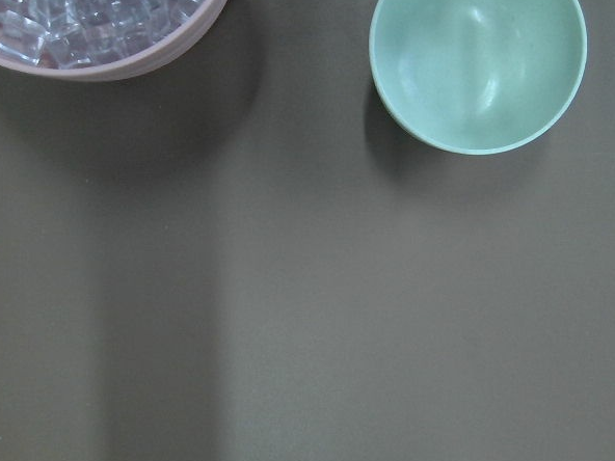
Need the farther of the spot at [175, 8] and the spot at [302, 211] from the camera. Probably the spot at [302, 211].
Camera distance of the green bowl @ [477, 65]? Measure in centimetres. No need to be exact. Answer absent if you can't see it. Depth: 35 cm.
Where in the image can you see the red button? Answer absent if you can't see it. absent
